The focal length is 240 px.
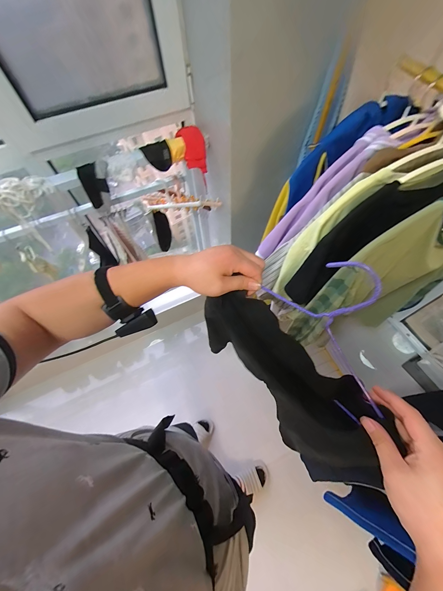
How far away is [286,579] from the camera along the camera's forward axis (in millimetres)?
1142

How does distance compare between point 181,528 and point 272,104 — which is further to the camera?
point 272,104

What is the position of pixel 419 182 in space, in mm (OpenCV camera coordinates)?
(418, -238, 509)

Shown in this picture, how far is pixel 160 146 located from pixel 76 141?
264mm

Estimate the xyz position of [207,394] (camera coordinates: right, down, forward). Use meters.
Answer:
(-0.137, 0.976, 2.383)

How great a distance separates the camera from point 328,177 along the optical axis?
534mm

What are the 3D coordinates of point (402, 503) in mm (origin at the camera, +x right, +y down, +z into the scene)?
(199, 229, 265)

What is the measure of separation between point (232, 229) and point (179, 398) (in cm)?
192.5

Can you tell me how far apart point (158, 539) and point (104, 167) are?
35.22 inches

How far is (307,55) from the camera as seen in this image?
653 mm

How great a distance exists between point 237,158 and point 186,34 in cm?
35.2

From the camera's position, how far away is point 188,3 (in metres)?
0.661

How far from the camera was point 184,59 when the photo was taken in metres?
0.750

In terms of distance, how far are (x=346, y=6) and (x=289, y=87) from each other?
0.185 m

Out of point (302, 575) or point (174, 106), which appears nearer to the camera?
point (174, 106)

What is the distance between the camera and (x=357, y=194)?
478mm

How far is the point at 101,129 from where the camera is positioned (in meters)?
0.767

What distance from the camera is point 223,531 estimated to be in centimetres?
34.1

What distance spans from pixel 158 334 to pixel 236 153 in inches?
51.60

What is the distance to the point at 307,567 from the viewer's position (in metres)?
1.125

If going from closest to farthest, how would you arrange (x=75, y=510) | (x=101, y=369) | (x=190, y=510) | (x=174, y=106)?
(x=75, y=510), (x=190, y=510), (x=174, y=106), (x=101, y=369)

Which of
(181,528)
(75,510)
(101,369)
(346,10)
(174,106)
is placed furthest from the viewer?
(101,369)

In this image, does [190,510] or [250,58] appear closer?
[190,510]
